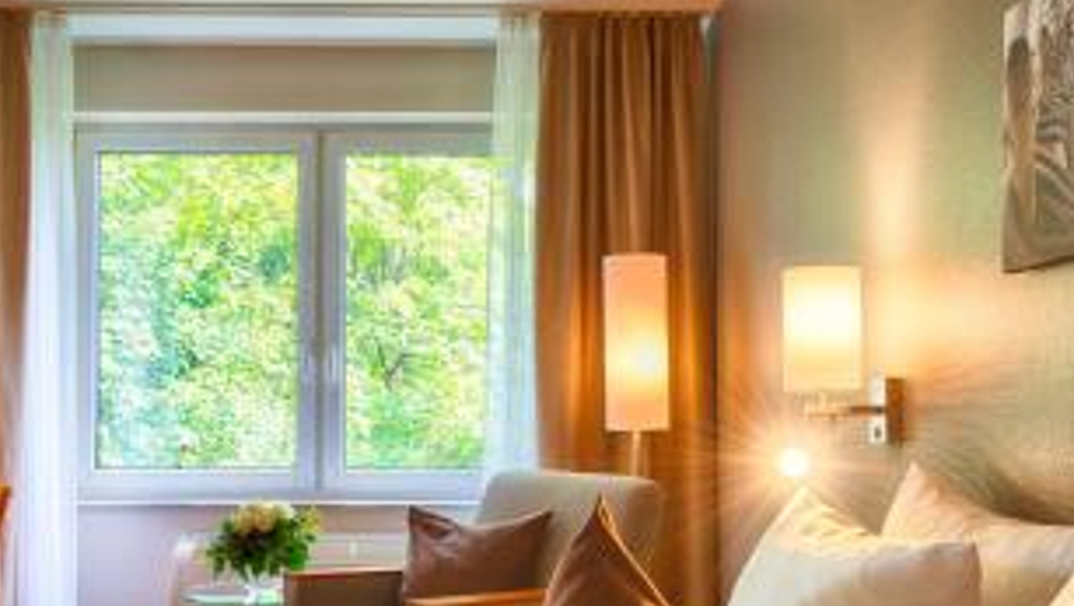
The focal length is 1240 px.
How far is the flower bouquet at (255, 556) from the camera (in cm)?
357.0
